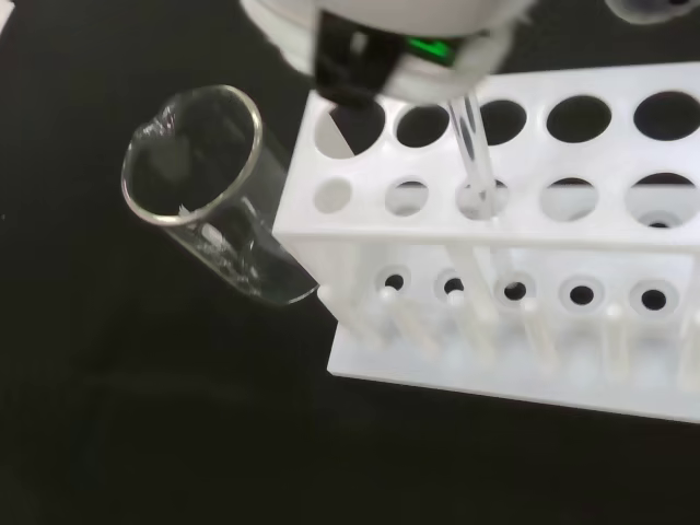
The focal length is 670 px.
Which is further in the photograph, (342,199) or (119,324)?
(119,324)

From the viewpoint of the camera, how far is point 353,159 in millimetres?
262

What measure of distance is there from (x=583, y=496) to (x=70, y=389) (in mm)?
274

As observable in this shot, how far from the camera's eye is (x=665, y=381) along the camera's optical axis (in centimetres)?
26.7

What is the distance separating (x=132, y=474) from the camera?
340 mm

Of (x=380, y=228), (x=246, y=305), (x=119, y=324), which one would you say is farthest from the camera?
(x=119, y=324)

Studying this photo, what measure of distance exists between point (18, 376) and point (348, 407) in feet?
0.687

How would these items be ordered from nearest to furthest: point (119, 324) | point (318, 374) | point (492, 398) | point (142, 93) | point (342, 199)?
point (342, 199) → point (492, 398) → point (318, 374) → point (119, 324) → point (142, 93)

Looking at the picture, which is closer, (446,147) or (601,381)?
(446,147)

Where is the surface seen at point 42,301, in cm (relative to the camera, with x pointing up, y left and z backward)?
(-2.3, 19.1, -41.5)

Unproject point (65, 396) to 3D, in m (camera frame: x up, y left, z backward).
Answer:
(-0.075, 0.161, -0.377)

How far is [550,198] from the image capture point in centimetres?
32.0

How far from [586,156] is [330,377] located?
162 mm

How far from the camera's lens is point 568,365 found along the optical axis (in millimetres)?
282

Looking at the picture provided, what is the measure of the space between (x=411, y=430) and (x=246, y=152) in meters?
0.148

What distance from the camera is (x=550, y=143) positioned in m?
0.234

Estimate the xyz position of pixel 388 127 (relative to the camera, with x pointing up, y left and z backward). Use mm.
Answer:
(53, -14, -262)

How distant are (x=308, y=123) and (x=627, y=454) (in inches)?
7.29

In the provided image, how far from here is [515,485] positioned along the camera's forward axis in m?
0.276

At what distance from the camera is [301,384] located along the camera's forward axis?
0.329 m

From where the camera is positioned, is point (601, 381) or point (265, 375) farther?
point (265, 375)

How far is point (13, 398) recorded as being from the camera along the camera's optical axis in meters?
0.389

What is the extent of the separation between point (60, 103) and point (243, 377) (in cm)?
28.1
